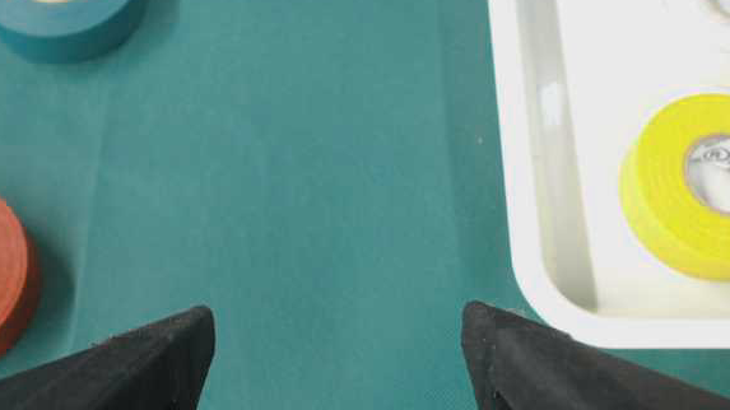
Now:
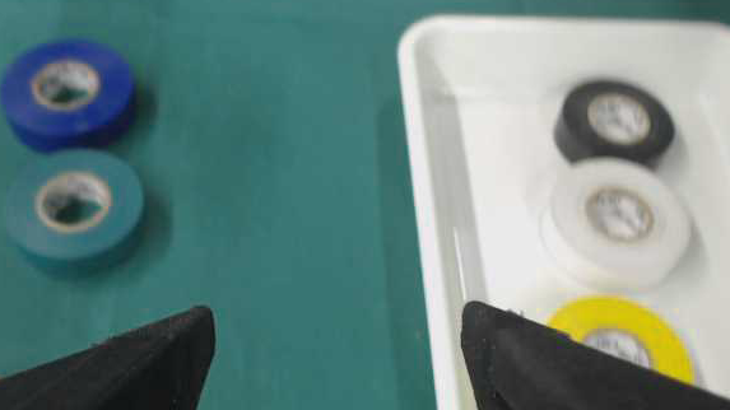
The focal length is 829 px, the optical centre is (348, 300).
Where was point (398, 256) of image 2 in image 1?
[458, 41]
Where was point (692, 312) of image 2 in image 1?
out of view
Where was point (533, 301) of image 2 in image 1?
[624, 99]
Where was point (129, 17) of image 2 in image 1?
out of view
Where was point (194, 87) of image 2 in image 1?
out of view
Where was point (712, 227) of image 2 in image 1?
out of view
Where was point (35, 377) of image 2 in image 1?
on the gripper
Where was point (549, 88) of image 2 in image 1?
out of view
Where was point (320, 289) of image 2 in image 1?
[362, 81]
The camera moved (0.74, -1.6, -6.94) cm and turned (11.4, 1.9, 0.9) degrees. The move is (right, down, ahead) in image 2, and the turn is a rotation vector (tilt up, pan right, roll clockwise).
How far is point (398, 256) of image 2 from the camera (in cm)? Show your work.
In image 1: (458, 41)
Lens distortion: small
With the camera's turn undone = (458, 41) rotated by (-11.4, -1.9, -0.9) degrees = (424, 213)
Disparity in y = 213 - 256 = -43 px
Pixels from centre = 213 - 300 = -87 px
Depth = (focal length · move down - pixels from centre · move ahead) / disparity = (829 · (-1.6) - (-87) · (-6.94)) / (-43) = (-1326.4 - 603.78) / (-43) = -1930.18 / (-43) = 44.9 cm
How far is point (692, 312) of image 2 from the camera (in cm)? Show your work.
In image 1: out of view, so can't triangulate
Depth ≈ 43.6 cm
